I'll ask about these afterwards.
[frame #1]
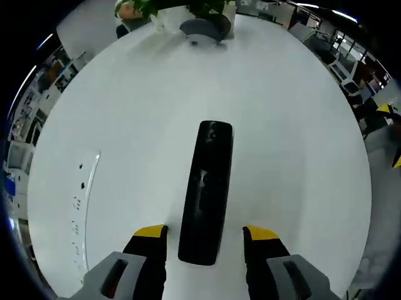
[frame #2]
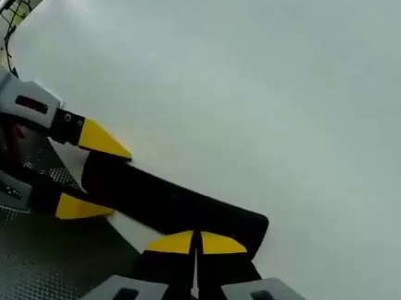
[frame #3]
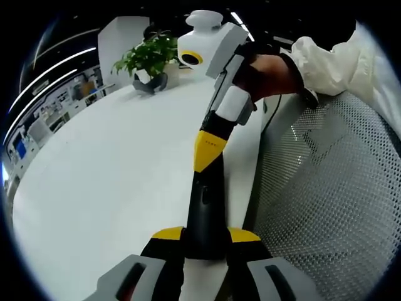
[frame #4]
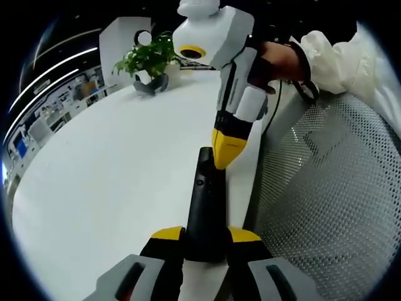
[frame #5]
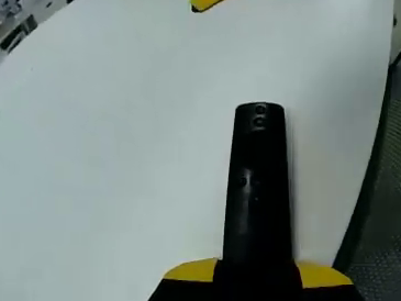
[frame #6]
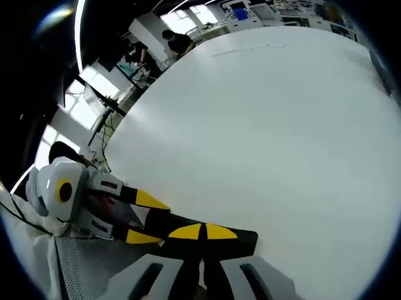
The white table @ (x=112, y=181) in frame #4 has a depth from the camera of 0.16 meters.
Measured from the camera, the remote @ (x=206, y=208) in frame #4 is 0.13 meters away.
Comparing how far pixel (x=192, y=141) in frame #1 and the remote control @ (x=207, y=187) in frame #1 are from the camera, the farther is pixel (x=192, y=141) in frame #1.
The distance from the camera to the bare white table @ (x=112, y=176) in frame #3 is 0.17 meters.
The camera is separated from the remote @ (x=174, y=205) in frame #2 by 0.13 meters.
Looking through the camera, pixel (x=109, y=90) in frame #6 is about 2.42 meters away.
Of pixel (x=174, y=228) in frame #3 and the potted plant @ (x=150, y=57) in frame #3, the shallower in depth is pixel (x=174, y=228) in frame #3.
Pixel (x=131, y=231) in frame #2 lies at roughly 0.14 meters from the camera.
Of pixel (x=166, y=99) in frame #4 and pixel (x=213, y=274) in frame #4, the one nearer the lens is pixel (x=213, y=274) in frame #4.
